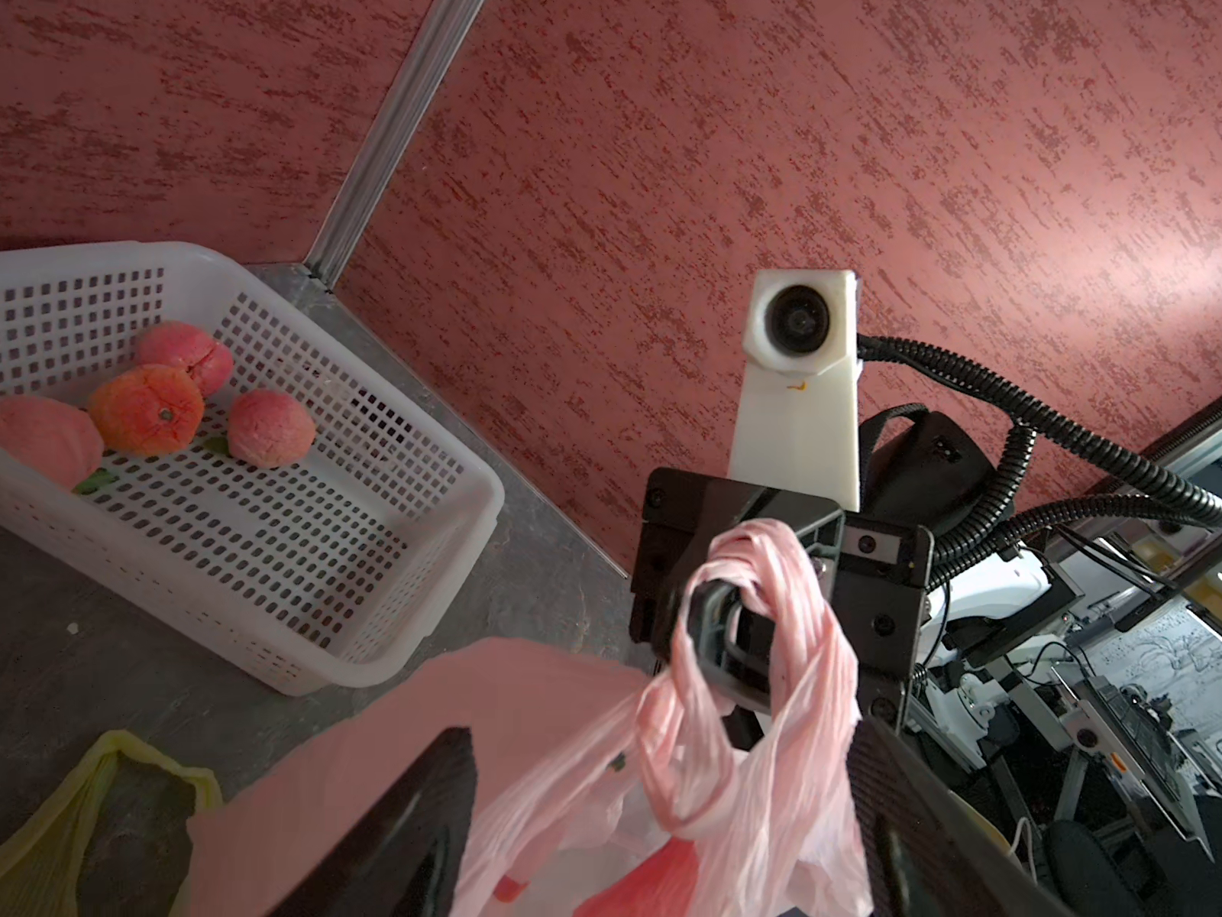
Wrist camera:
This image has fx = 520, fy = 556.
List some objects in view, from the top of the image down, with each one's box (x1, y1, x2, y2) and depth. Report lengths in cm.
peach: [135, 321, 234, 397], 44.9 cm
peach: [88, 365, 204, 457], 38.4 cm
peach: [228, 390, 317, 469], 44.6 cm

